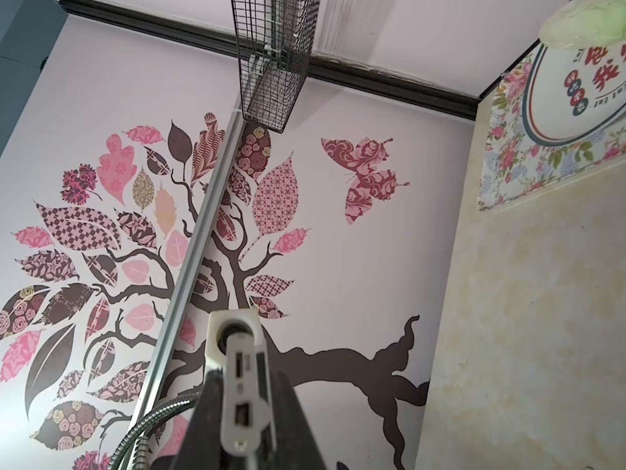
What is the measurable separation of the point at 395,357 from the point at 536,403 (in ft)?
1.000

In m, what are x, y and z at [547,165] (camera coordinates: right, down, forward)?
(0.272, -0.082, 0.469)

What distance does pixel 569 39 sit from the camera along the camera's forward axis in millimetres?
412

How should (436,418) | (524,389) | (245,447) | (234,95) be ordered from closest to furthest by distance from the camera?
1. (245,447)
2. (524,389)
3. (436,418)
4. (234,95)

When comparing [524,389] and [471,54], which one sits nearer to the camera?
[524,389]

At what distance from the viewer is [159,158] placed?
2.264ft

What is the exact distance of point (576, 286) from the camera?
1.272ft

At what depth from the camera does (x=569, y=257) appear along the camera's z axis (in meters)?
0.405

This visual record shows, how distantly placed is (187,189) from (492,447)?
0.595 meters

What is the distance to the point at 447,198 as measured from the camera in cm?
74.2

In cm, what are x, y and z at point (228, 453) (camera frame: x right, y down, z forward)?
(-1.8, 4.1, 7.3)

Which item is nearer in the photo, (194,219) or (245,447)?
(245,447)

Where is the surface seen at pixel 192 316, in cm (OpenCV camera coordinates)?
(-23.9, 14.6, 66.2)

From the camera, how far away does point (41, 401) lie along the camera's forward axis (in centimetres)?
59.6

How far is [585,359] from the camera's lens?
14.18 inches

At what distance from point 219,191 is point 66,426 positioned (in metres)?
0.487

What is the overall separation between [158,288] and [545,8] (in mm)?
758

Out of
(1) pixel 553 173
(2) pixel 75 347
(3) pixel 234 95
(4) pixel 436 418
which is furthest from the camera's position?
(3) pixel 234 95

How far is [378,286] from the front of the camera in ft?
2.323

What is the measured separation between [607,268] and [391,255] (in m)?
0.373

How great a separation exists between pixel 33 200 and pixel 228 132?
0.441 meters

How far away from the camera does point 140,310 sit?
0.643m

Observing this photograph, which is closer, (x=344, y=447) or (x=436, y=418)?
(x=436, y=418)
